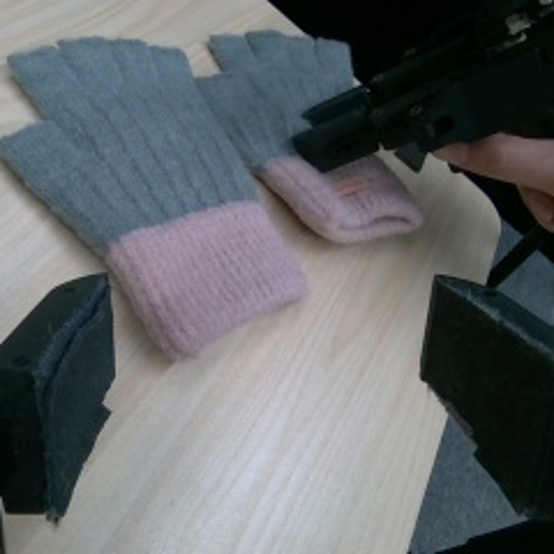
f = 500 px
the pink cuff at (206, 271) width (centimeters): 5.0
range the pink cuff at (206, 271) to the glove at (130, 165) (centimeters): 5.9
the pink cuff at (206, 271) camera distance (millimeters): 200
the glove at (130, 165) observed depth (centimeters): 21.5
